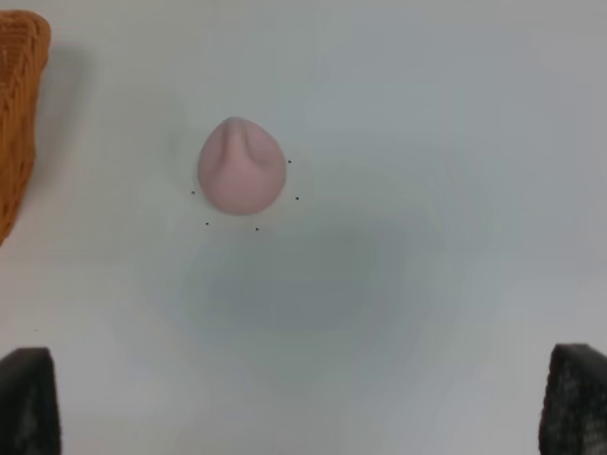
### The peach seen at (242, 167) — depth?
Looks like 480 millimetres.

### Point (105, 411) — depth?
Looks like 405 millimetres.

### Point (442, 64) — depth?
Looks like 608 millimetres.

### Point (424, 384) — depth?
Looks like 416 millimetres.

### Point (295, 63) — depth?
Looks like 611 millimetres.

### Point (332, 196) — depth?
Looks like 508 millimetres.

